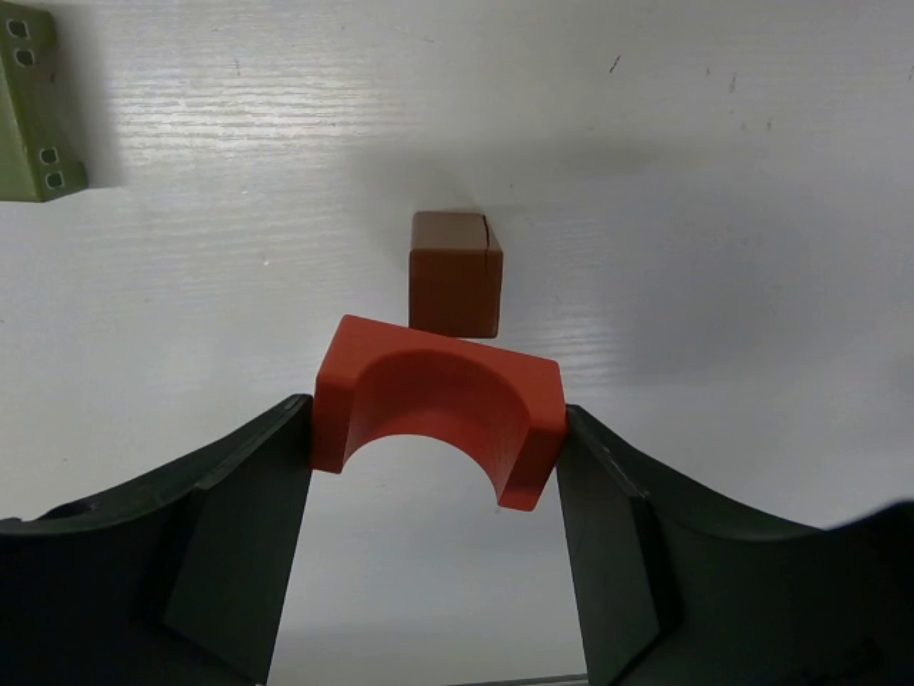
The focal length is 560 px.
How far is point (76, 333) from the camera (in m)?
0.240
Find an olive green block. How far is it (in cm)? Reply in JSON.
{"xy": [43, 170], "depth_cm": 18.9}
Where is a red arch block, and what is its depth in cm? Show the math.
Pixel: (392, 379)
Edges: (316, 389), (563, 438)
Apparent size = sqrt((563 - 316)^2 + (438 - 389)^2) = 252 px
Actual size: about 5.8 cm
Depth = focal length * actual size / apparent size = 560 * 5.8 / 252 = 12.9 cm
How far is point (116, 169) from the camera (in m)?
0.213
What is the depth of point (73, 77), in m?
0.199
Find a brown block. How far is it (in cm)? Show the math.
Pixel: (454, 256)
Edges: (411, 273), (502, 277)
Apparent size = sqrt((502 - 411)^2 + (277 - 273)^2) = 91 px
Actual size: about 2.9 cm
Depth = focal length * actual size / apparent size = 560 * 2.9 / 91 = 17.8 cm
